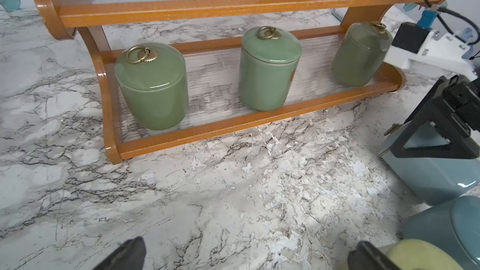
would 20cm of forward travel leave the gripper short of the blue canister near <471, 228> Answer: No
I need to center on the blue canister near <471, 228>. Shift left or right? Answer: The blue canister near <471, 228>? right.
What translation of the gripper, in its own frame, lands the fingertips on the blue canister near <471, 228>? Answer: It's 21.5cm to the right, 8.9cm down and 8.1cm forward.
